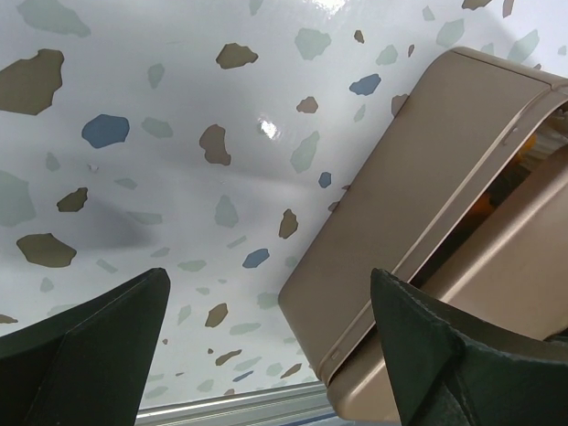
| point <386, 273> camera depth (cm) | 13.4 |
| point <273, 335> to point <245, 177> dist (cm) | 13.2 |
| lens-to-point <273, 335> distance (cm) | 24.5 |
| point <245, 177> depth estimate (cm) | 16.1 |
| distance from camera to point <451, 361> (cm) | 7.9 |
